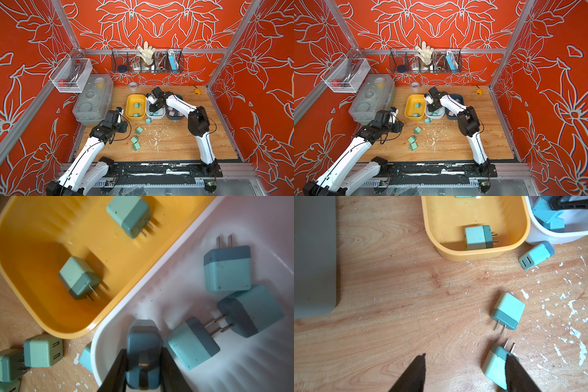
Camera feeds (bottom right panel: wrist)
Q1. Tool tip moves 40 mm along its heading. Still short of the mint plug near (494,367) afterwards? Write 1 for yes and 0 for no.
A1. 1

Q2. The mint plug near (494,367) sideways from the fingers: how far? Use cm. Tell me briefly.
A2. Taken left-right from the claw, the mint plug near (494,367) is located 4.5 cm right.

